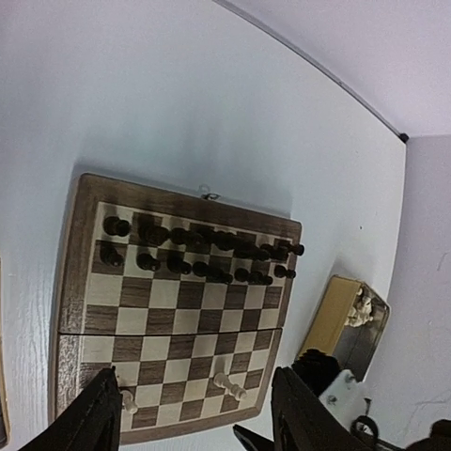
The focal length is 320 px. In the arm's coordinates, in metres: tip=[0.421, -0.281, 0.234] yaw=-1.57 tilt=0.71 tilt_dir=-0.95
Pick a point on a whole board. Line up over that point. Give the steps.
Whole board: at (179, 319)
Spot straight below the gripper: (66, 271)
Offset right in the image ≈ 0.112 m
Offset up in the image ≈ -0.063 m
Image right, in the arm's axes = (cos(yaw), sin(yaw)) = (cos(-1.57), sin(-1.57)) = (0.001, -1.000)
Image up, in the arm's axes = (-sin(yaw), cos(yaw)) = (1.000, 0.001)
Move = offset right × image right + offset up × image up = 0.112 × (0.001, -1.000) + (-0.063) × (1.000, 0.001) = (-0.063, -0.112) m
New position = tip + move = (0.421, -0.281) + (-0.063, -0.112) = (0.358, -0.393) m
Length of the move = √((-0.063)² + (-0.112)²) = 0.129 m
Already lined up (within 0.02 m)? 0.129 ≥ 0.02, so no
